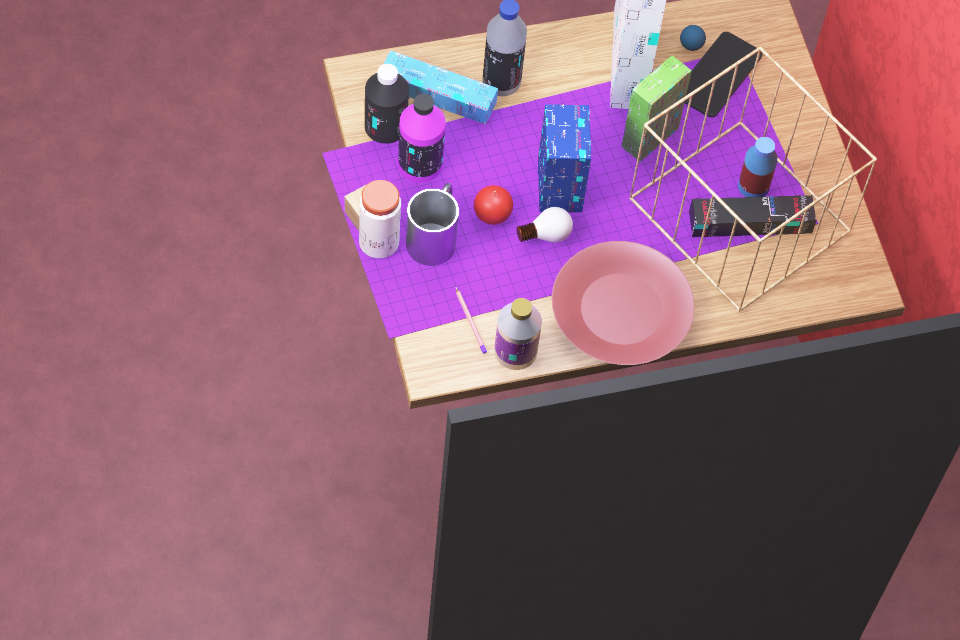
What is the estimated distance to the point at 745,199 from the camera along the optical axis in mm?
3596

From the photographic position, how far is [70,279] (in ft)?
14.626

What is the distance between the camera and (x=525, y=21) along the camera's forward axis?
4.814 meters

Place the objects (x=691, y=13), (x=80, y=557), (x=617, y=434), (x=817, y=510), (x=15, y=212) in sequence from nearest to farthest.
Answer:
(x=617, y=434) → (x=817, y=510) → (x=691, y=13) → (x=80, y=557) → (x=15, y=212)

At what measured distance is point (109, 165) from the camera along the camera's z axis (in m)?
4.589

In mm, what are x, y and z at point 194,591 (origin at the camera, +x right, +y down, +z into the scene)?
(-506, 481, 4158)

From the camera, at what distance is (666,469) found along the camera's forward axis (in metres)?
3.289

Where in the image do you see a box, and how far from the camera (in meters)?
(653, 103), 3.530 meters

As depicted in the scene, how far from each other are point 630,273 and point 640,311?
0.219ft

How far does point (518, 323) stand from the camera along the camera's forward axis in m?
3.383

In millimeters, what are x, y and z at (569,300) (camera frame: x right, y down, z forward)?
(134, -29, 3522)

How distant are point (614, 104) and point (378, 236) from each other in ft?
1.552

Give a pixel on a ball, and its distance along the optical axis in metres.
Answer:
[693,37], 3.745 metres

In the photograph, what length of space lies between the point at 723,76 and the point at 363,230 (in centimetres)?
66.5

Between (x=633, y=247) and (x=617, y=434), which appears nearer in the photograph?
(x=617, y=434)

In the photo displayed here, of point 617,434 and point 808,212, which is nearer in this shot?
point 617,434

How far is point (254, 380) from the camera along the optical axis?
4.372 metres

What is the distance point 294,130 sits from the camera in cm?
465.2

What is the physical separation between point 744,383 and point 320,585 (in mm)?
1304
